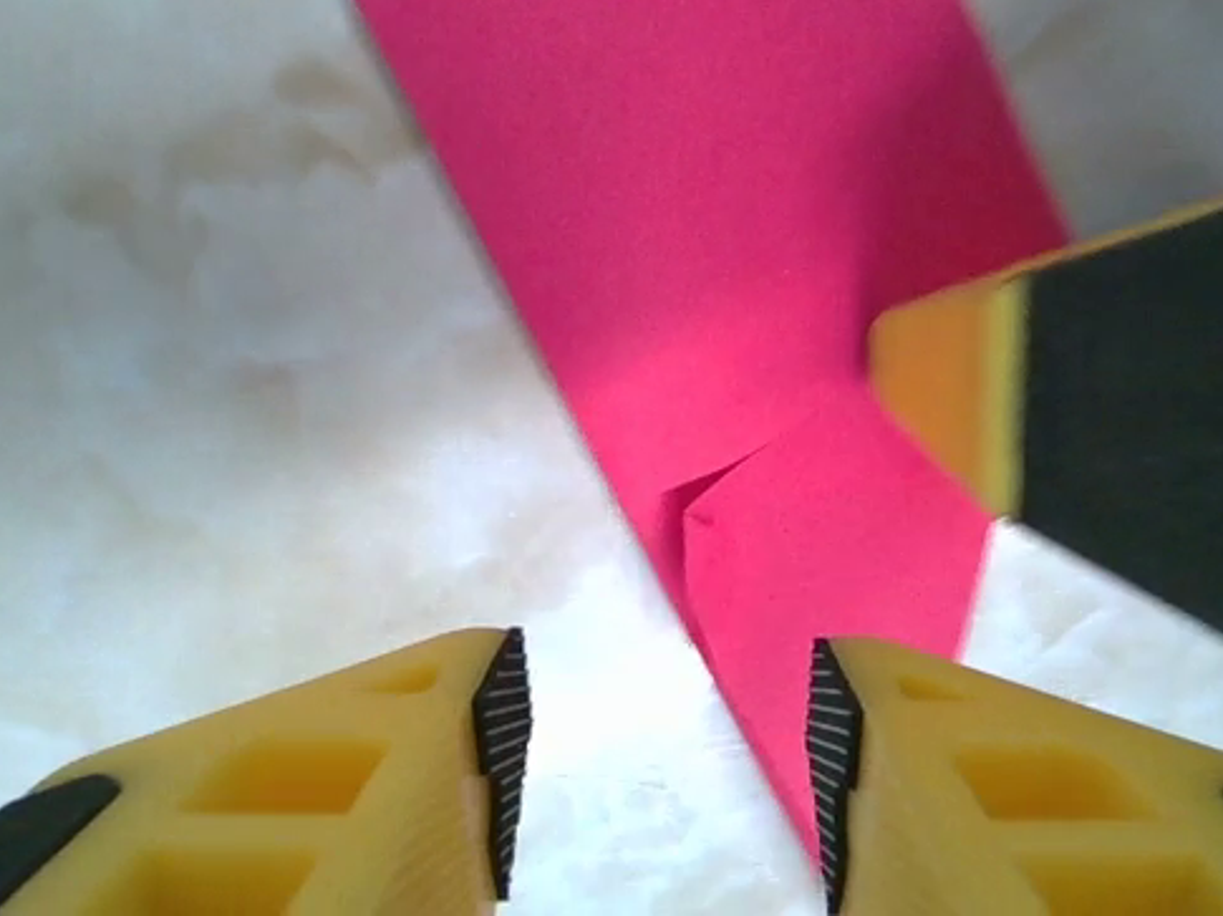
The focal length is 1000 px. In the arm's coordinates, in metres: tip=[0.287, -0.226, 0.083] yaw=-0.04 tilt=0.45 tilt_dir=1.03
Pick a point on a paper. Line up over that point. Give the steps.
Paper: pixel (697, 82)
Going straight down, the gripper lands at: (566, 494)
Error right in the image ≈ 0.021 m
Error up in the image ≈ 0.069 m
Image right, in the arm's axes = (cos(yaw), sin(yaw)) = (cos(-0.04), sin(-0.04)) = (0.999, -0.040)
Image up, in the arm's axes = (-sin(yaw), cos(yaw)) = (0.040, 0.999)
Move = error right · image right + error up · image up = 0.021 · (0.999, -0.040) + 0.069 · (0.040, 0.999) = (0.024, 0.068) m
Goal = tip + move = (0.287, -0.226) + (0.024, 0.068) = (0.311, -0.158) m
Length of the move = √(0.024² + 0.068²) = 0.072 m
Lined up before moving (within 0.02 m)? 0.072 ≥ 0.02, so no
